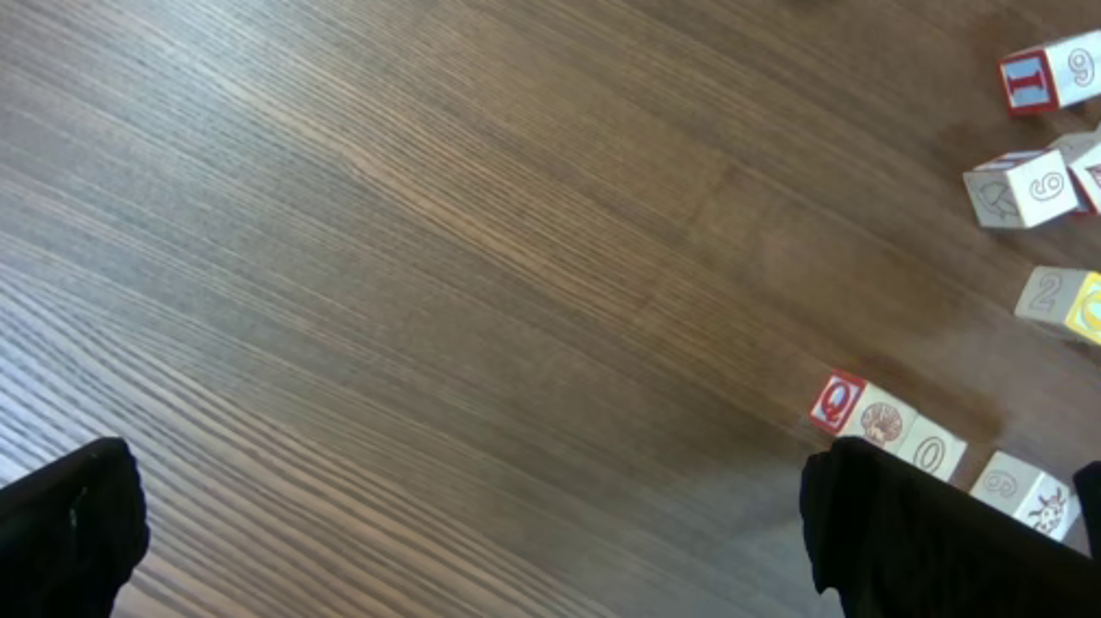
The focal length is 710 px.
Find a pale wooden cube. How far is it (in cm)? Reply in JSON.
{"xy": [1019, 184], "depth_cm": 33.3}
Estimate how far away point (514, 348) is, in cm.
34.5
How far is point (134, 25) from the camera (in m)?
0.326
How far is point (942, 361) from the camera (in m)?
0.364
